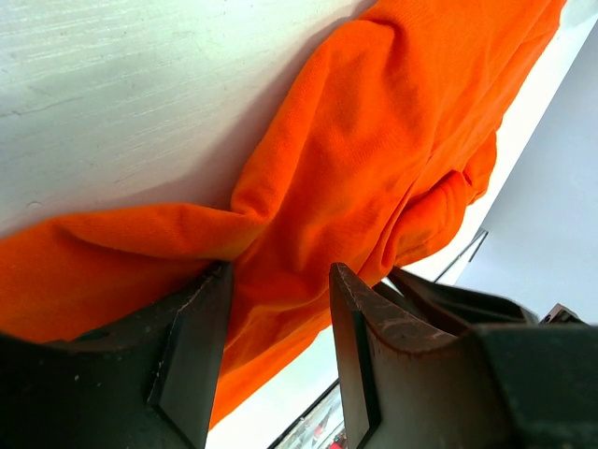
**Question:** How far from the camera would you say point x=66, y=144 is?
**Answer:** The depth at point x=66, y=144 is 8.2 cm.

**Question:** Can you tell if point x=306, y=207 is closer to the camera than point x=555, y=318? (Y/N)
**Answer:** Y.

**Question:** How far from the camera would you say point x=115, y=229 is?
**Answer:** The camera sees point x=115, y=229 at a depth of 9.6 cm.

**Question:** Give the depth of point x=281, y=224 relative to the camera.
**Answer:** Point x=281, y=224 lies at roughly 14.3 cm from the camera.

